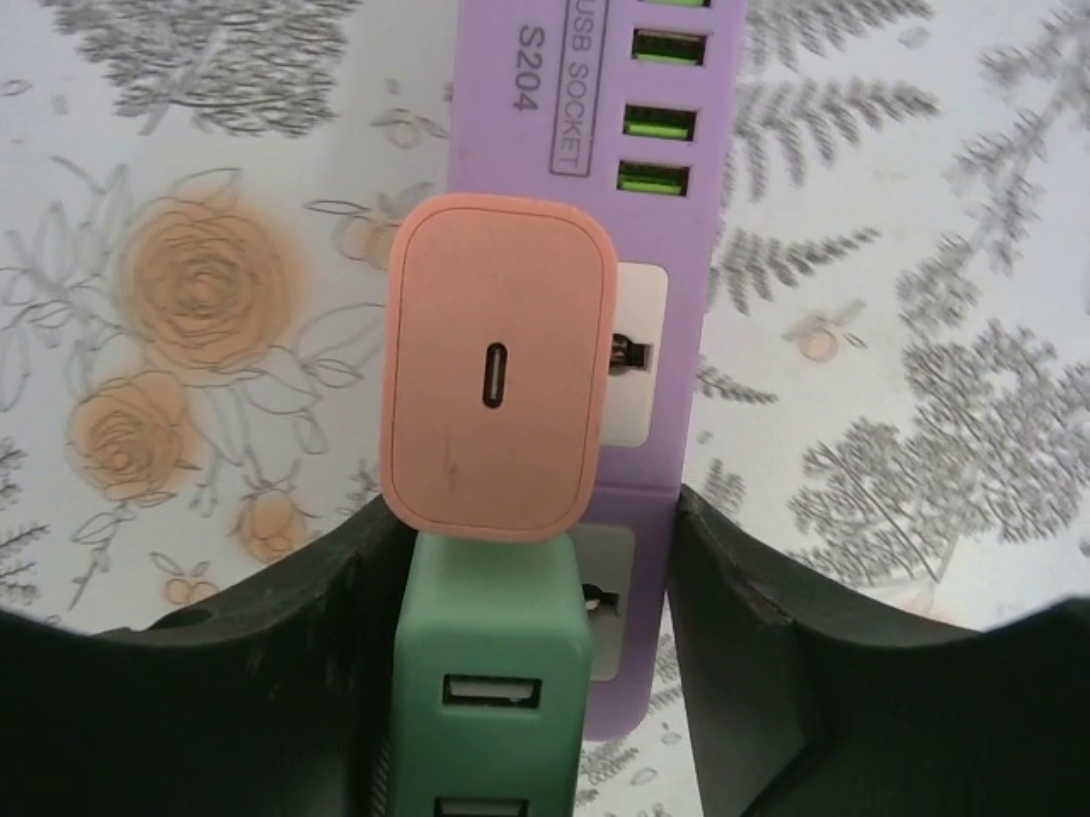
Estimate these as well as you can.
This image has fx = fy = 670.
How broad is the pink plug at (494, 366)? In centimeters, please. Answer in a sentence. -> A gripper closing on the pink plug at (494, 366) needs an opening of about 2.9 cm.
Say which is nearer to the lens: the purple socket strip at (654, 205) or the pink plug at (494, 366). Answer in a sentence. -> Checking the purple socket strip at (654, 205) against the pink plug at (494, 366), the one with less depth is the pink plug.
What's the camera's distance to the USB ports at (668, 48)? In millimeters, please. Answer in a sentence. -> The distance between the lens and the USB ports at (668, 48) is 115 mm.
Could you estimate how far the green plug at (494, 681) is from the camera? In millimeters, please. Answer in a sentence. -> The distance from the camera to the green plug at (494, 681) is 89 mm.
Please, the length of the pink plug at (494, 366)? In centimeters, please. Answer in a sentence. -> Physically, the pink plug at (494, 366) is about 4.5 cm in length.
